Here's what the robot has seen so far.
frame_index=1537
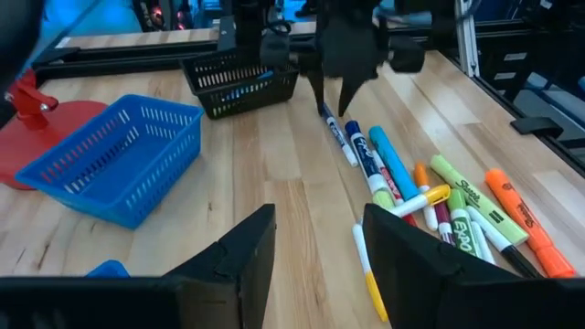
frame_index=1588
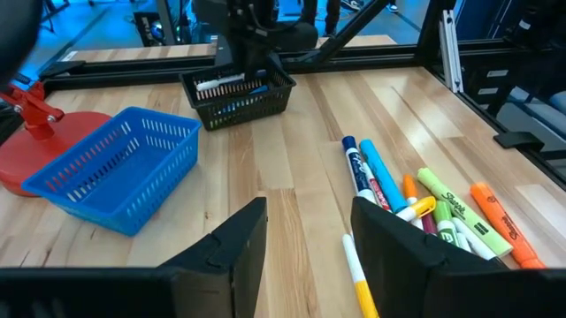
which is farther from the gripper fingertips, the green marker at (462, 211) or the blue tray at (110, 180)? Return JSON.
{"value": "blue tray"}
